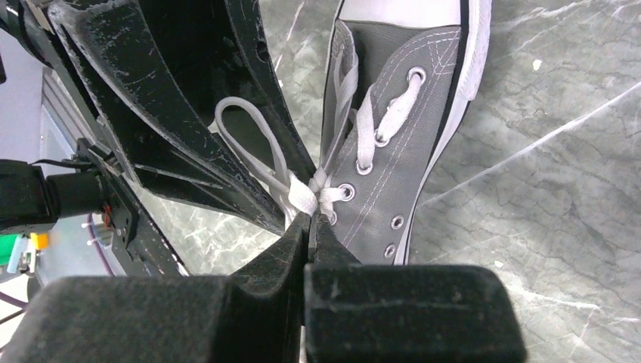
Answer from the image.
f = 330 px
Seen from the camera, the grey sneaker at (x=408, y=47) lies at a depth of 0.151 metres.
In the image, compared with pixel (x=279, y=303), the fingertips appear higher.
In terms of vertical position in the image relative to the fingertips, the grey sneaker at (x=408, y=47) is further up.
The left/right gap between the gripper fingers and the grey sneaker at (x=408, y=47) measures 0.044 metres right.
